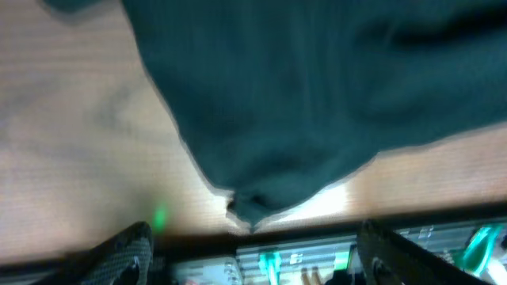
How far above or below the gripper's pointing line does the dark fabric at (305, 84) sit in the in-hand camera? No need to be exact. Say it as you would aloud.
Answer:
Up three centimetres
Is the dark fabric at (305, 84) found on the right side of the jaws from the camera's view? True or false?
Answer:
True
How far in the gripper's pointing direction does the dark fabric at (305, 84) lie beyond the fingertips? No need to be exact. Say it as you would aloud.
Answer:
Eleven centimetres
